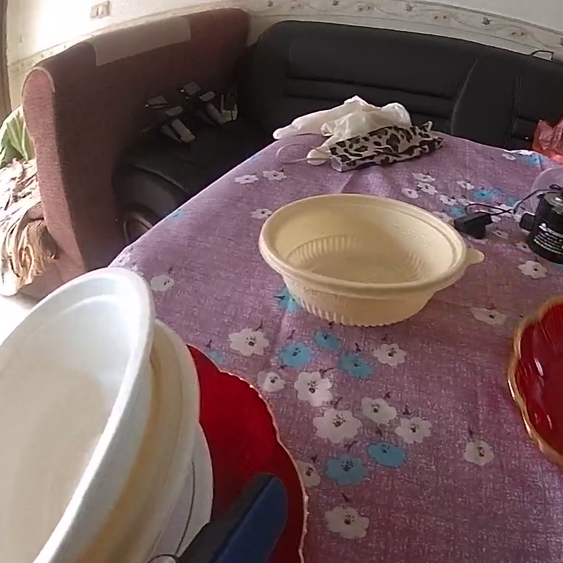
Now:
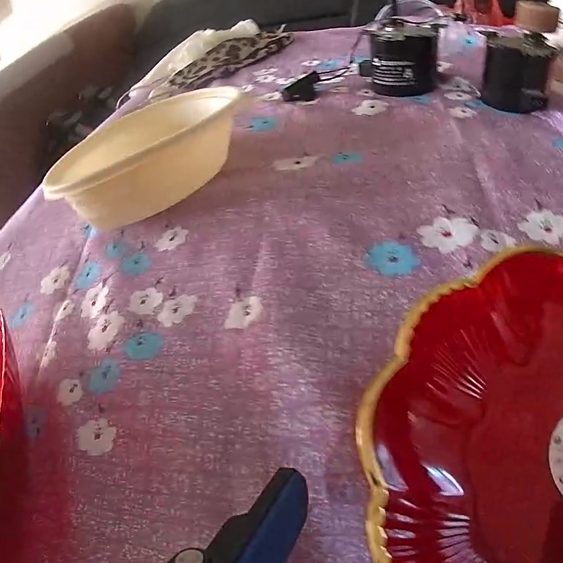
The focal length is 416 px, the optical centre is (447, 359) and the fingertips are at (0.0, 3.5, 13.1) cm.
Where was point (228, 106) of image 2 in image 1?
[463, 260]
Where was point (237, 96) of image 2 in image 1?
[460, 245]
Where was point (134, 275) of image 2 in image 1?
[358, 378]
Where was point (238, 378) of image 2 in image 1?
[480, 501]
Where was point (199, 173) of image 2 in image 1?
[420, 304]
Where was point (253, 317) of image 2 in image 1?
[488, 460]
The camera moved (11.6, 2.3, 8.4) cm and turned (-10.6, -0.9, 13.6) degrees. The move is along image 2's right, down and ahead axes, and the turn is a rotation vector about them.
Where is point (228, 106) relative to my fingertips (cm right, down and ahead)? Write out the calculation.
In image 1: (463, 260)
Lens distortion: too large to triangulate
Estimated depth ≈ 17.6 cm
Right of the camera ≈ -12.2 cm
Down from the camera ≈ -14.1 cm
From the fingertips = (right, down, depth) - fingertips = (-12.2, -14.1, 17.6) - (0.0, 3.5, 13.1) = (-12.2, -17.6, 4.5) cm
If I closed now, would that point be between the fingertips? no
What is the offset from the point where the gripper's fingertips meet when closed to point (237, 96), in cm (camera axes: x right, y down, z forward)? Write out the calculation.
In image 1: (460, 245)
Lens distortion: too large to triangulate
Estimated depth ≈ 18.7 cm
Right of the camera ≈ -12.5 cm
Down from the camera ≈ -15.6 cm
From the fingertips = (right, down, depth) - fingertips = (-12.5, -15.6, 18.7) - (0.0, 3.5, 13.1) = (-12.5, -19.1, 5.6) cm
If I closed now, would that point be between the fingertips? no
